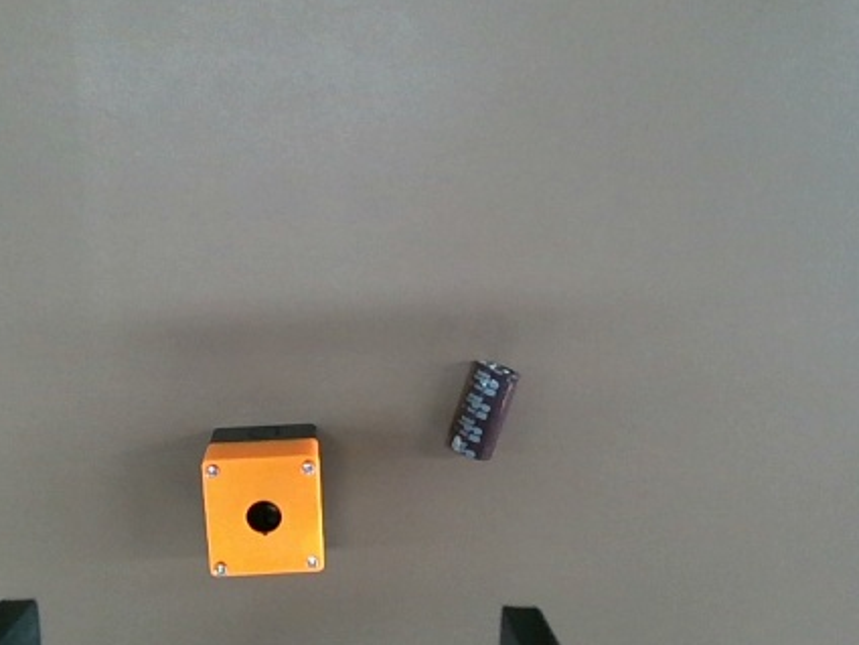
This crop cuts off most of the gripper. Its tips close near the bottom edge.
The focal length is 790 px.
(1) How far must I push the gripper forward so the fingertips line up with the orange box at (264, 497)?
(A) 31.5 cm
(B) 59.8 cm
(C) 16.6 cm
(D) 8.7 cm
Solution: A
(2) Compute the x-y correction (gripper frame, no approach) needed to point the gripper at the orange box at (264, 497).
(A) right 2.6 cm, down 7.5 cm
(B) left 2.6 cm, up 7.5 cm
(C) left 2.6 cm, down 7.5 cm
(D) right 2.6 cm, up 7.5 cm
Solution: C
